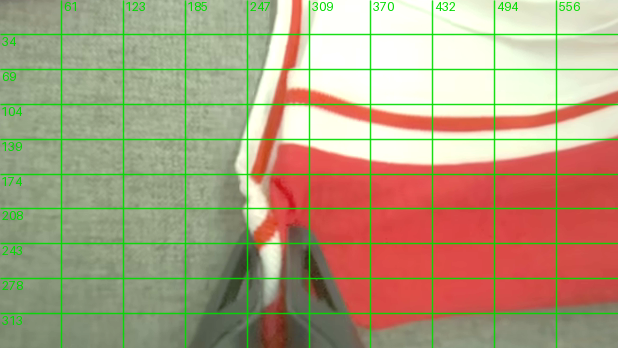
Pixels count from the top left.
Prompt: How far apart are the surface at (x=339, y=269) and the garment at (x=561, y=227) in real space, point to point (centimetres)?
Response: 6.3 cm

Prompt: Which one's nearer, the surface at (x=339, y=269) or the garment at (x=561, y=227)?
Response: the surface at (x=339, y=269)

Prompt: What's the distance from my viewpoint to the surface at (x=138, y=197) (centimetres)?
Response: 9.7 cm

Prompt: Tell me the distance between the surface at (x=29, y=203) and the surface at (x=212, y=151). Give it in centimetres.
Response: 4.0 cm

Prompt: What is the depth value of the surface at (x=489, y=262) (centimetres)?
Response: 11.5 cm

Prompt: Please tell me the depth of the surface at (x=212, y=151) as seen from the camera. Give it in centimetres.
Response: 10.5 cm

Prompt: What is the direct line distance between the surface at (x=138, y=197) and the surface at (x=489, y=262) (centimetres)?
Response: 8.4 cm

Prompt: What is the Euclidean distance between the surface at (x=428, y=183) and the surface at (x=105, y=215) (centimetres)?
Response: 7.4 cm

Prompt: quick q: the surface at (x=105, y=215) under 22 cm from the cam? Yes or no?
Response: yes

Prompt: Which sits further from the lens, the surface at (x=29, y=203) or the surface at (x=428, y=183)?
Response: the surface at (x=428, y=183)

